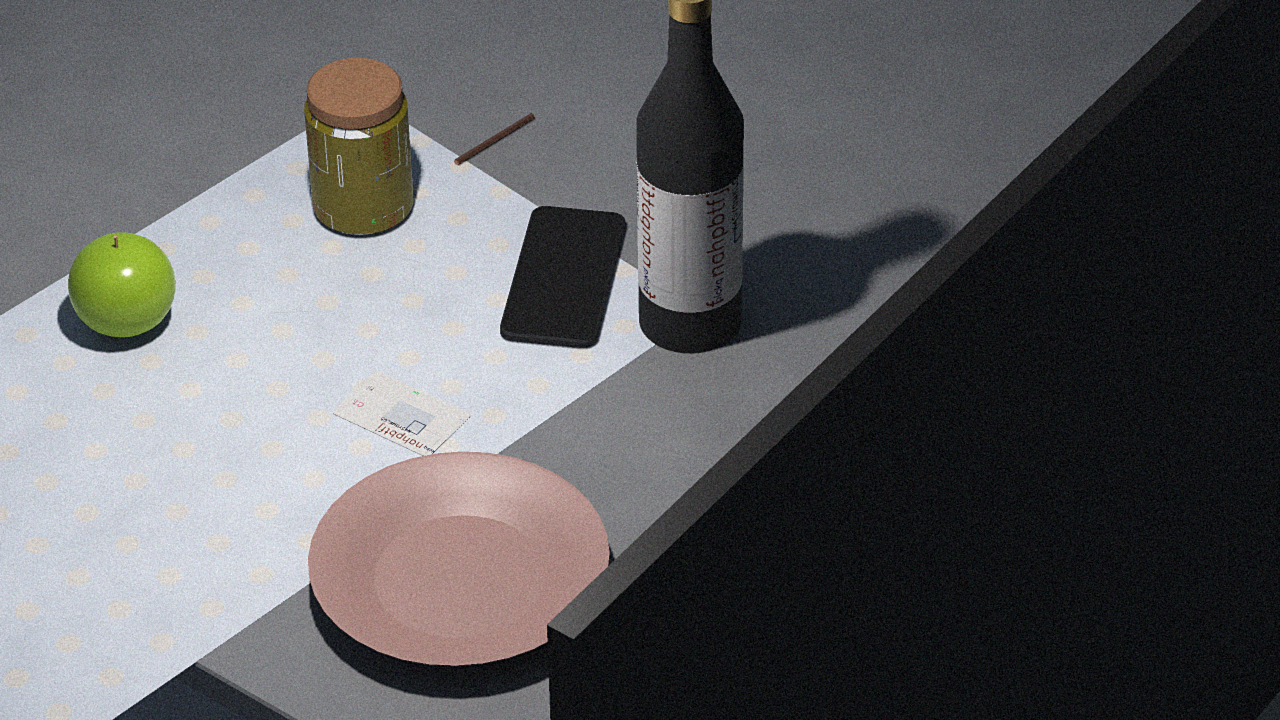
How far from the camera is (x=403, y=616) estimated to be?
2591mm

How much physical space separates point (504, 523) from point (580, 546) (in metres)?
0.065

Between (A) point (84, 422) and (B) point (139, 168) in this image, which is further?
(B) point (139, 168)

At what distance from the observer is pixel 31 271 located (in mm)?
2868

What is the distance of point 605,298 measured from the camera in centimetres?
282.8

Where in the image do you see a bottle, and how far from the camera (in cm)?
(690, 194), 269.1 cm

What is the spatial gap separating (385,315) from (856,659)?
0.460m

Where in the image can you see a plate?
[455,557]

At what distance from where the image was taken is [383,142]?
283.5cm

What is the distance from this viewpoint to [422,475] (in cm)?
267.3

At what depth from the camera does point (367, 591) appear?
2606 mm

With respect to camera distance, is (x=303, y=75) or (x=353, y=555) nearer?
(x=353, y=555)

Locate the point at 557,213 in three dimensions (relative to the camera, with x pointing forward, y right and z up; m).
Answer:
(2.899, -0.063, 0.111)

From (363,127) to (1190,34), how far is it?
0.610 metres

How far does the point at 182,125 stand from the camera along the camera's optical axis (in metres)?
2.996

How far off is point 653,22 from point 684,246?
413 millimetres

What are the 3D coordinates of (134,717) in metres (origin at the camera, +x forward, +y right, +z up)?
(3.478, -0.460, -0.325)

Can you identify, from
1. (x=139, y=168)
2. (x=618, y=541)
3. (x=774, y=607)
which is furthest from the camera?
(x=139, y=168)

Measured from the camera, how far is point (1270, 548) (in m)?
3.292
